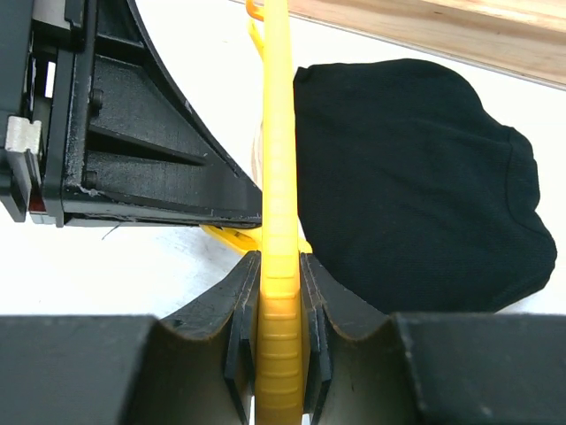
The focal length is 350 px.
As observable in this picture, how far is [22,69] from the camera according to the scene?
0.094 meters

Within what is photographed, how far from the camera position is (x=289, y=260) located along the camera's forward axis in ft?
0.339

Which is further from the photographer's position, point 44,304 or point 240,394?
point 44,304

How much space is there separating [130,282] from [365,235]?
17.9 cm

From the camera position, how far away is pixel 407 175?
27.2cm

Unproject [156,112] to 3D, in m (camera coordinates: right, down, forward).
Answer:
(-0.049, -0.039, 0.137)

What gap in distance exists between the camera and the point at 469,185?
259 mm

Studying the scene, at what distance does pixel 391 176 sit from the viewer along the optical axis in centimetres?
27.3

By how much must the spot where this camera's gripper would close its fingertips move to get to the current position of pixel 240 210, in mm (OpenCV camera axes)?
(-15, -19, 3)

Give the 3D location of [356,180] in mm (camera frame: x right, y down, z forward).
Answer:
(60, -25, 276)

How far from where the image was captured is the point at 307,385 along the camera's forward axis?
7.9 centimetres

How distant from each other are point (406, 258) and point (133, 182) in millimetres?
185

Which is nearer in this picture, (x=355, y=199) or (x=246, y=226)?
(x=246, y=226)

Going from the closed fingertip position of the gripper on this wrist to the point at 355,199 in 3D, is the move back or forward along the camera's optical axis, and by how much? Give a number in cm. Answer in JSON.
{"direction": "forward", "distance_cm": 11.9}

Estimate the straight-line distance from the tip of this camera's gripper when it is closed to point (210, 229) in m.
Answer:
0.038

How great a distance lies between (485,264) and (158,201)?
0.683 feet

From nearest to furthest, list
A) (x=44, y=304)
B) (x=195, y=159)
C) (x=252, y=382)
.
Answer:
(x=252, y=382) → (x=195, y=159) → (x=44, y=304)

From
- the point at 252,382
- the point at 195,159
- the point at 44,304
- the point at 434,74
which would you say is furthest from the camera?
the point at 434,74

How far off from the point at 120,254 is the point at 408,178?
0.764 feet

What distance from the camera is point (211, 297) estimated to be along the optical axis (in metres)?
0.092

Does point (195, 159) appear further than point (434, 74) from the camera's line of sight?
No

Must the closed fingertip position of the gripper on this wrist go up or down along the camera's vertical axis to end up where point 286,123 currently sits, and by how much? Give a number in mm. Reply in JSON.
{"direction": "up", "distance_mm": 50}

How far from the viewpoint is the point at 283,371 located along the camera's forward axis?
0.089 meters

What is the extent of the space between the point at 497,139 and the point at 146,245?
294mm

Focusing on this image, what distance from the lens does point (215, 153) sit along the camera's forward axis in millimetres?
150

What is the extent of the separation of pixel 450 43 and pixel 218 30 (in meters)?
0.241

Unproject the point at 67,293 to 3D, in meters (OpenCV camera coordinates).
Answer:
(-0.162, 0.062, 0.262)
